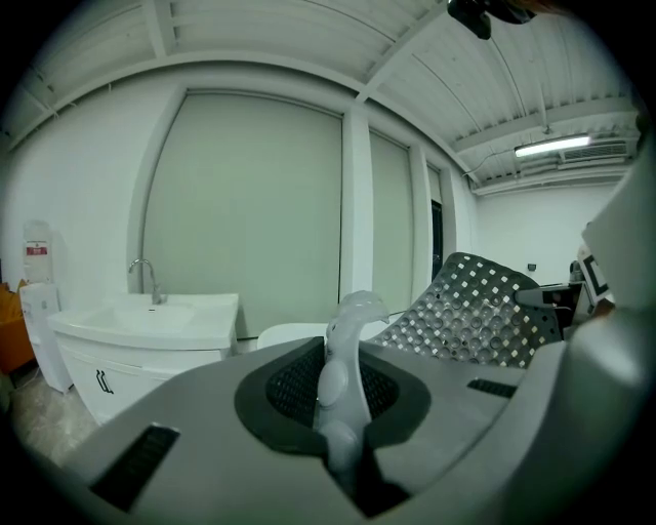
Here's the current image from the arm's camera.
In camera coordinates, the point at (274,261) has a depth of 1.13 metres.
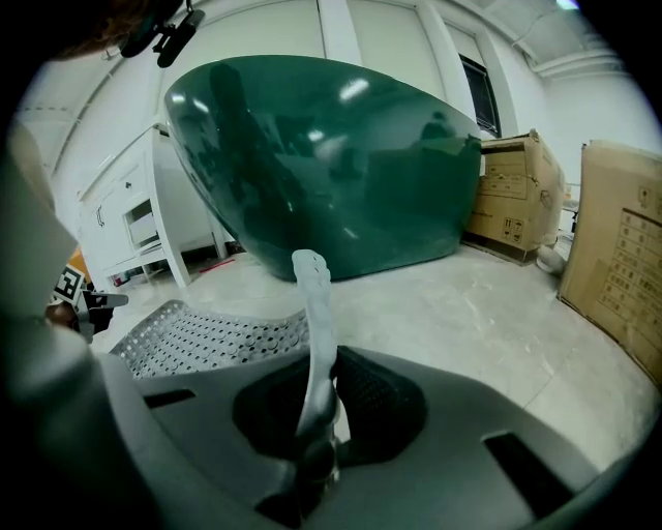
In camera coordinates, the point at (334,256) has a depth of 0.42 metres.
